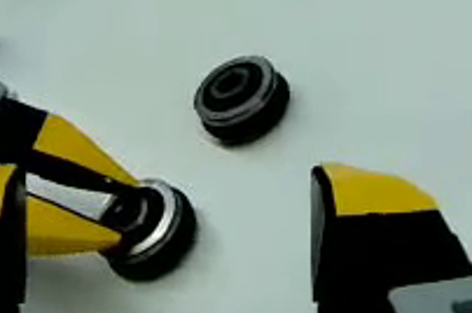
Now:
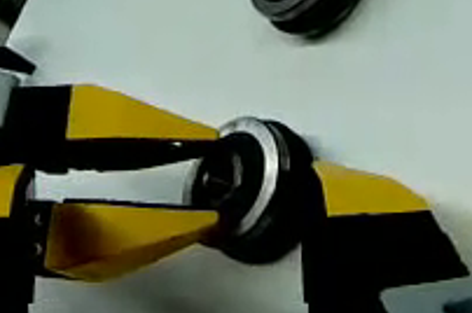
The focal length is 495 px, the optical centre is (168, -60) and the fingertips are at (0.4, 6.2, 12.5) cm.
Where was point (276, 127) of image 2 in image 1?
[179, 194]
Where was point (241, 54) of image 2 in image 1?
[172, 134]
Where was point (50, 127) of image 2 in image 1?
[23, 136]
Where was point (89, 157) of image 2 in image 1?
[42, 167]
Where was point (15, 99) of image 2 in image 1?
[1, 105]
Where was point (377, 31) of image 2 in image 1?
[276, 158]
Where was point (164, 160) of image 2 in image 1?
[94, 187]
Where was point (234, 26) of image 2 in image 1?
[173, 112]
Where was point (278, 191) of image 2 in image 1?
[165, 236]
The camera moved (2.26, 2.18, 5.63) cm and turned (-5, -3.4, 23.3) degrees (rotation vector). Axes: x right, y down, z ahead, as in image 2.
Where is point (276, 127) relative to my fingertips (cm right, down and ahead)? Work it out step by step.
Match in image 1: (179, 194)
Lens distortion: too large to triangulate
Depth by eye ≈ 13.1 cm
Right of the camera ≈ 3.1 cm
Down from the camera ≈ 5.3 cm
Offset = (right, down, depth) - fingertips = (3.1, 5.3, 13.1) - (0.4, 6.2, 12.5) = (2.7, -0.9, 0.6) cm
If I closed now, would that point be between the fingertips? maybe
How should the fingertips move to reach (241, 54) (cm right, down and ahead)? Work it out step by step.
Match in image 1: (172, 134)
Lens distortion: too large to triangulate
Depth by eye ≈ 19.5 cm
Right of the camera ≈ 3.0 cm
Down from the camera ≈ 4.6 cm
Offset = (right, down, depth) - fingertips = (3.0, 4.6, 19.5) - (0.4, 6.2, 12.5) = (2.6, -1.6, 7.0) cm
If I closed now, would that point be between the fingertips? no
